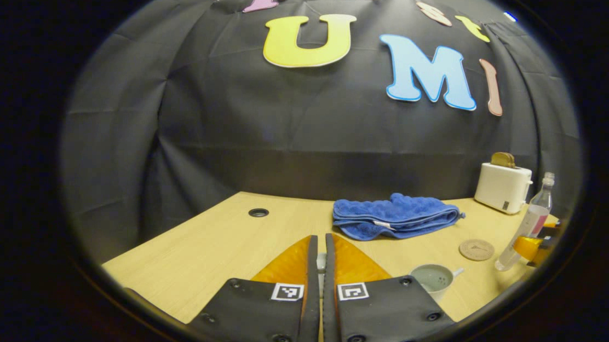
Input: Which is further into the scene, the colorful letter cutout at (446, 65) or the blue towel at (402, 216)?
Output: colorful letter cutout
